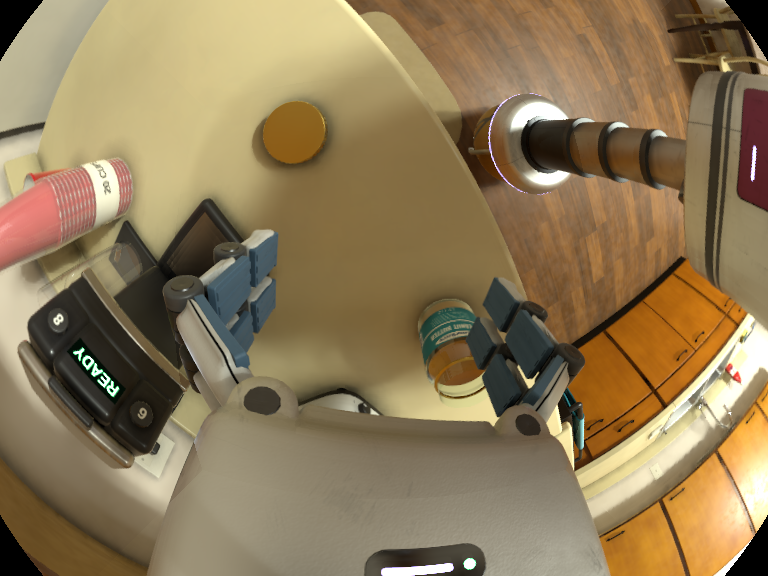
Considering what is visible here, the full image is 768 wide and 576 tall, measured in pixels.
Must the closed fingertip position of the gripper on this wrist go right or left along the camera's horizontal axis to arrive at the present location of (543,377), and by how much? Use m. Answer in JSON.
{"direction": "right", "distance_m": 0.053}

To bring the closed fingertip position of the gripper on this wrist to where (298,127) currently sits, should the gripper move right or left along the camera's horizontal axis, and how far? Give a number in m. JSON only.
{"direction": "left", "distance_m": 0.085}

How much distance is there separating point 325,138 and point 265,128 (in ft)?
0.22

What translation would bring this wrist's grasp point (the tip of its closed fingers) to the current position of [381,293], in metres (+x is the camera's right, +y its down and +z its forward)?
(-0.002, 0.005, 0.190)

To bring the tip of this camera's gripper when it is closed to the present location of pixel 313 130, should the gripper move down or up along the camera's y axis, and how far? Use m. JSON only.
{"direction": "up", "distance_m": 0.160}

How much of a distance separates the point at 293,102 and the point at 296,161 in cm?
6.4

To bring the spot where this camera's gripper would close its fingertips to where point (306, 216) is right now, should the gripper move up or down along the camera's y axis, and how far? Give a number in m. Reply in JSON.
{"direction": "up", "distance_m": 0.083}

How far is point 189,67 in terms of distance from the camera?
7.27 inches

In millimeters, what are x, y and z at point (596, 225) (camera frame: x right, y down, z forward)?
(1238, -364, 1195)

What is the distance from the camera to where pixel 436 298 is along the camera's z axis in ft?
1.13

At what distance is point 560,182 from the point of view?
2.411 feet

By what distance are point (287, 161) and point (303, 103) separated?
0.06m

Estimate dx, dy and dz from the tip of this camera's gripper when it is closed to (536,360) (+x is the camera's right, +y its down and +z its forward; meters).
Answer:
(0.064, 0.028, -0.053)

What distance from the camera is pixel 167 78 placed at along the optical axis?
0.18m

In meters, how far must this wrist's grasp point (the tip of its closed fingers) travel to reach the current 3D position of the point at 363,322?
0.22

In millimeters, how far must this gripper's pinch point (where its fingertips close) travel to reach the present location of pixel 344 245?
173

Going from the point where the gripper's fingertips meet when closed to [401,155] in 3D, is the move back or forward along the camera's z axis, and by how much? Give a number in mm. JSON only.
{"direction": "forward", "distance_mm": 110}

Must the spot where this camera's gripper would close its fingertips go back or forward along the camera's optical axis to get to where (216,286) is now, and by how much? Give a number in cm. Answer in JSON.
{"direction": "back", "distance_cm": 7.1}

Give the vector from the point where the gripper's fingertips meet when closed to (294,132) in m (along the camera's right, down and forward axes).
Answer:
(-0.090, -0.160, 0.082)

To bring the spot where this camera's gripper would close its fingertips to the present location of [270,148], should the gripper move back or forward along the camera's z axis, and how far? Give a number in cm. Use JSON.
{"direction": "forward", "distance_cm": 8.8}
